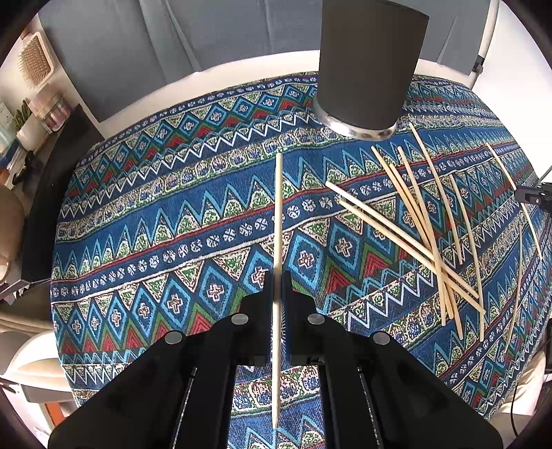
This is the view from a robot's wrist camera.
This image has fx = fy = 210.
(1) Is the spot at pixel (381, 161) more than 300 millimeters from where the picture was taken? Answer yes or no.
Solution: no
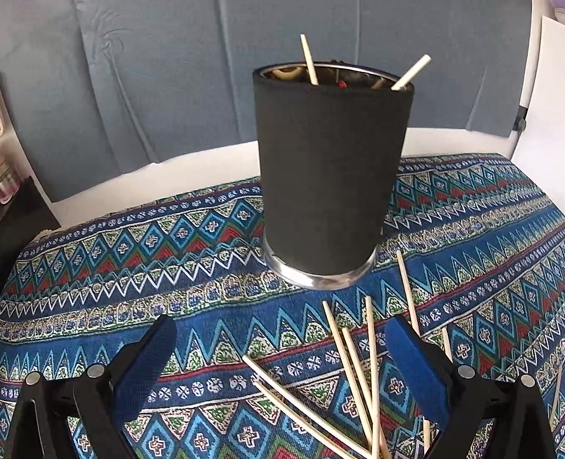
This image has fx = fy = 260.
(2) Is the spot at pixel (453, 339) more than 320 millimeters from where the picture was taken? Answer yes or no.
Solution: no
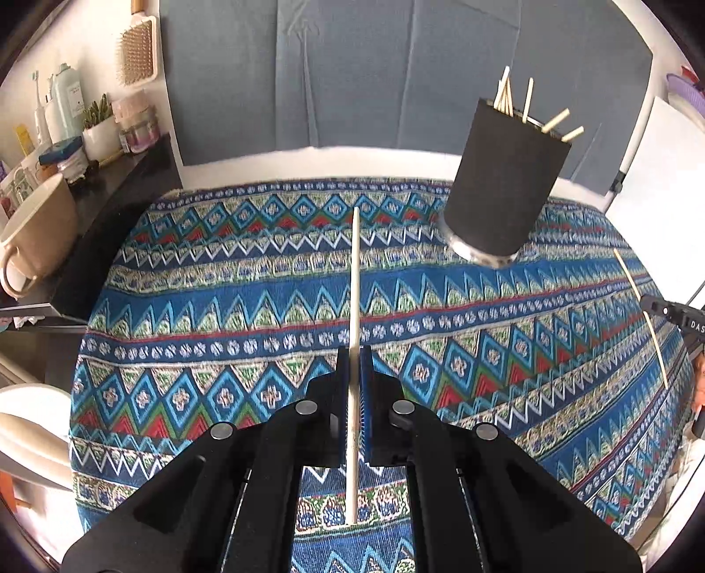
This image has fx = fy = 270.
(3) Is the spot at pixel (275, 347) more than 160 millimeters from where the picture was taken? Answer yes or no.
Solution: yes
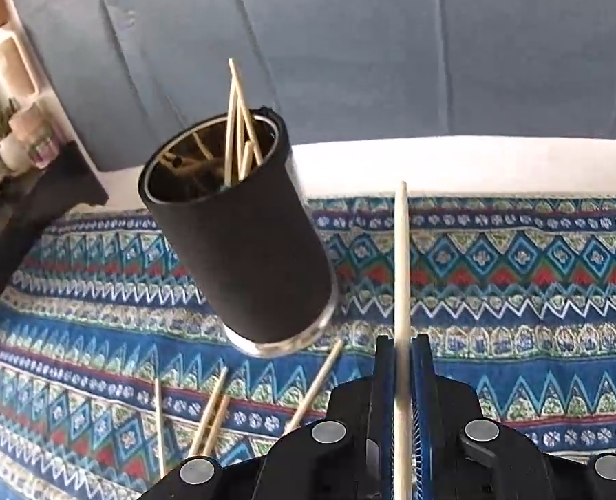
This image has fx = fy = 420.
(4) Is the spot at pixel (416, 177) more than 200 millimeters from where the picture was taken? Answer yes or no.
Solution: yes
